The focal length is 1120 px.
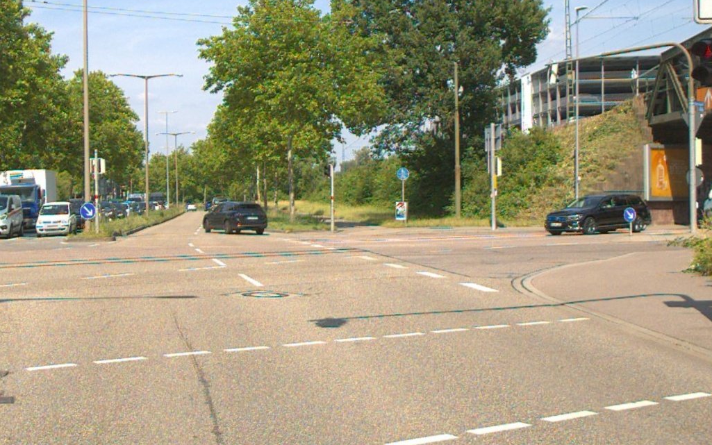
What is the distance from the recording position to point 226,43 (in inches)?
2324

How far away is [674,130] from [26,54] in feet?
120

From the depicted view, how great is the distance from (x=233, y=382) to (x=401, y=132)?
190 ft

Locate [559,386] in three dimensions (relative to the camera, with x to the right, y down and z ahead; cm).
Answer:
(161, 124, 917)

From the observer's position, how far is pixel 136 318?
43.8 feet

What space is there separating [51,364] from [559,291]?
32.3 ft

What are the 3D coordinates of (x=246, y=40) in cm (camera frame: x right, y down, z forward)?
(-577, -915, 5878)

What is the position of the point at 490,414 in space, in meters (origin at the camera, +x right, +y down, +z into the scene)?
(0.91, 1.25, 7.85)

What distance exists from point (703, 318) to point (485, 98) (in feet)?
179

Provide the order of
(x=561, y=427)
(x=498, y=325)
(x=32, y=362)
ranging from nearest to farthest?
1. (x=561, y=427)
2. (x=32, y=362)
3. (x=498, y=325)

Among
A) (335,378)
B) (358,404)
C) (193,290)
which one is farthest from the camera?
(193,290)

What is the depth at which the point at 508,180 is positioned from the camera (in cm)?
6157

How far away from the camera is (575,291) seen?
17.5m

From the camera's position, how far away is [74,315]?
13525mm

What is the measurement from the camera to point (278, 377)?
9229 millimetres

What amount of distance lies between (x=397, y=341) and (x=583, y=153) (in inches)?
1999

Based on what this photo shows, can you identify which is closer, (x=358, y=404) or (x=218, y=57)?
(x=358, y=404)

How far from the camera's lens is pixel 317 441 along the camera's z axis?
6.91 metres

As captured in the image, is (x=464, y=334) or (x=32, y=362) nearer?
(x=32, y=362)

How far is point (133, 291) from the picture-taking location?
1723cm

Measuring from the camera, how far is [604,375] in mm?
9618

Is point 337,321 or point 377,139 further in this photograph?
point 377,139

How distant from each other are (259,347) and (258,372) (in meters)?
1.53
